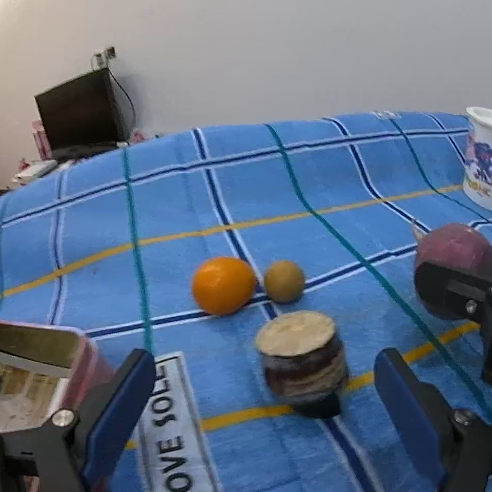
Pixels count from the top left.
Q: Turn the image a quarter turn counterclockwise. Which of the small brownish fruit at (284, 281) or the cut brown chunk at (301, 362) would then be further right?
A) the cut brown chunk
B) the small brownish fruit
A: A
Q: After exchanging the positions of the small brownish fruit at (284, 281) and the cut brown chunk at (301, 362), would the camera see the cut brown chunk at (301, 362) as the nearer of the two?
A) no
B) yes
A: A
Q: Does a band rising from the image's bottom edge touch the cut brown chunk at (301, 362) before it touches the small brownish fruit at (284, 281)?
A) no
B) yes
A: B
